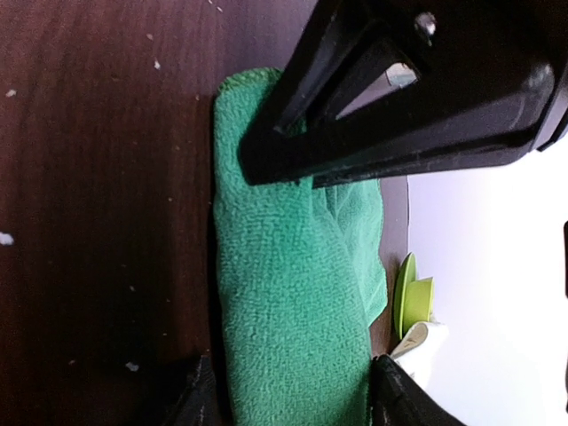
From the hand camera, give the green towel near 303,281's vertical offset from the gripper centerline. Reply in plain English.
Target offset 3.2 cm up.
What is the forward (approach-axis) distance from the jaw tips to the green towel near 303,281? Reply in plain English.
1.0 cm forward.
Left/right offset of the green towel near 303,281 with respect to the end effector? Reply in plain English.
Looks like 0.3 cm right.
